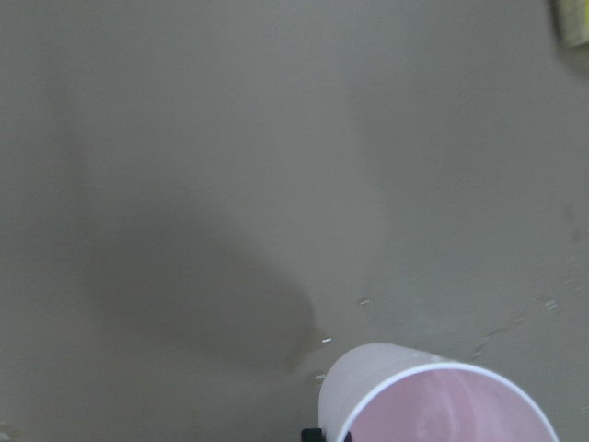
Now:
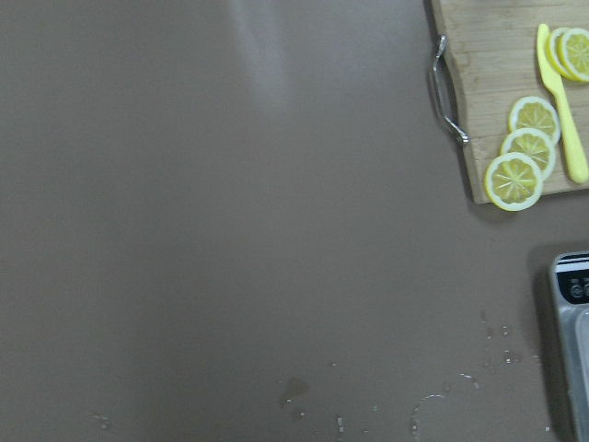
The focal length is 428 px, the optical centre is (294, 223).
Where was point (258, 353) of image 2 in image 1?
[273, 291]
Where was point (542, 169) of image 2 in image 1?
out of view
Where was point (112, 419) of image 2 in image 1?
[48, 420]
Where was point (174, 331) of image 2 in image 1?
[133, 272]
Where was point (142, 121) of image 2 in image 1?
out of view
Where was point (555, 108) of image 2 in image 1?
out of view
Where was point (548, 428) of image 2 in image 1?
out of view
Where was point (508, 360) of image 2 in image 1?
out of view
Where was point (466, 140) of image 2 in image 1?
out of view
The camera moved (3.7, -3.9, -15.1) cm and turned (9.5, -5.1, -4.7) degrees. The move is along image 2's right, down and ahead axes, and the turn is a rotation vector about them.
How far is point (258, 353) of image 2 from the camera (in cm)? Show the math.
Match in image 1: (273, 291)
Lens distortion: small
Corrected for the turn = (273, 291) rotated by (-9.5, 5.1, 4.7) degrees = (302, 366)
Shift in x = 302 - 258 = 44 px
Pixels from centre = 302 - 294 = 8 px
Depth = (focal length * move right - pixels from centre * move ahead) / shift = (428 * 3.7 - 8 * (-15.1)) / 44 = (1583.6 - (-120.8)) / 44 = 1704.4 / 44 = 38.7 cm
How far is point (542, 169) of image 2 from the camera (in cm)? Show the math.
Match in image 1: out of view, so can't triangulate
Estimated depth: about 42.4 cm
